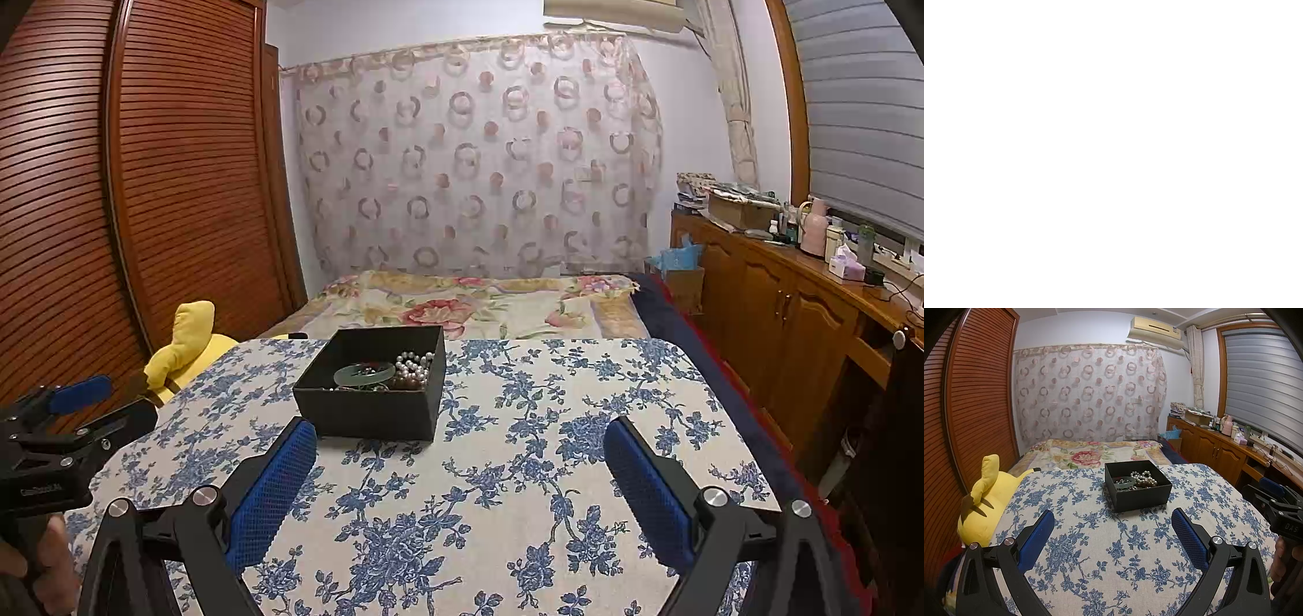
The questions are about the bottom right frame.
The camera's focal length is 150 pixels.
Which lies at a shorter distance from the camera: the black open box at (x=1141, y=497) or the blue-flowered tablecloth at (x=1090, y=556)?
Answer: the blue-flowered tablecloth
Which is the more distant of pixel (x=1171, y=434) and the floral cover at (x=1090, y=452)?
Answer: pixel (x=1171, y=434)
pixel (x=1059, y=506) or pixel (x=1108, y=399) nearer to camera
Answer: pixel (x=1059, y=506)
